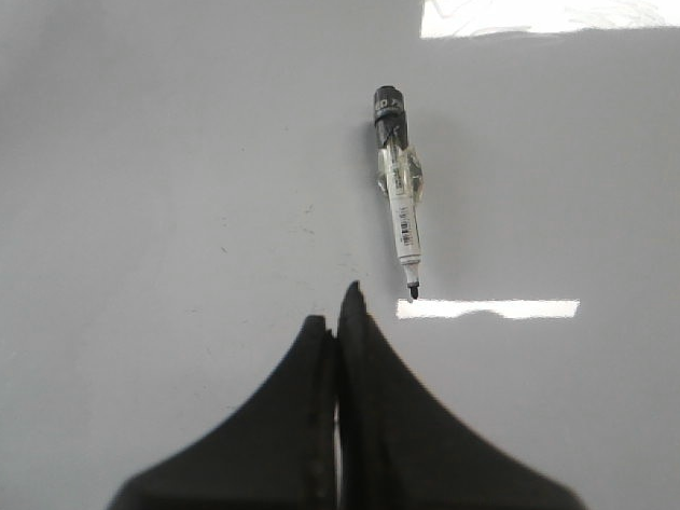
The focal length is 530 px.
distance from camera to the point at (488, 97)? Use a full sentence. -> The z-distance from the camera to the point at (488, 97) is 14.1 inches.
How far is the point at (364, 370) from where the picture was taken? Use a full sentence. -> The distance between the camera and the point at (364, 370) comes out to 3.7 inches.
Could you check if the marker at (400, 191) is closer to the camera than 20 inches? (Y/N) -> Y
